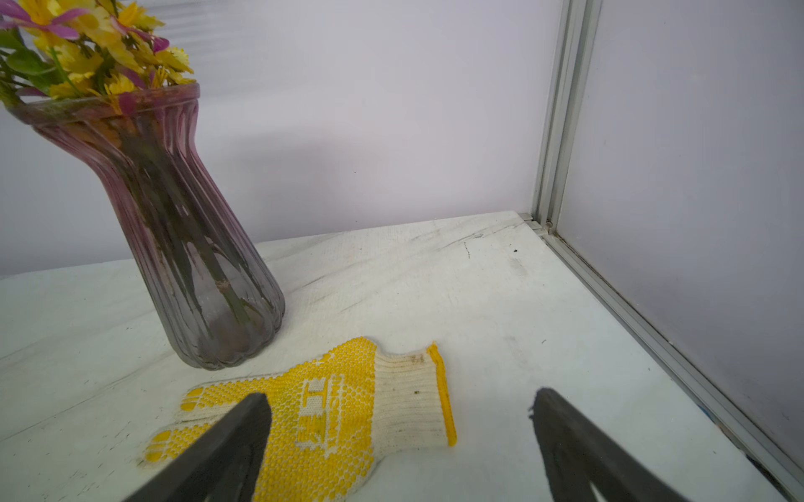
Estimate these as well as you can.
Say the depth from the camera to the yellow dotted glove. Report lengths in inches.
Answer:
8.8
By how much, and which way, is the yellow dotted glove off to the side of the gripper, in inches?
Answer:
left 1.3
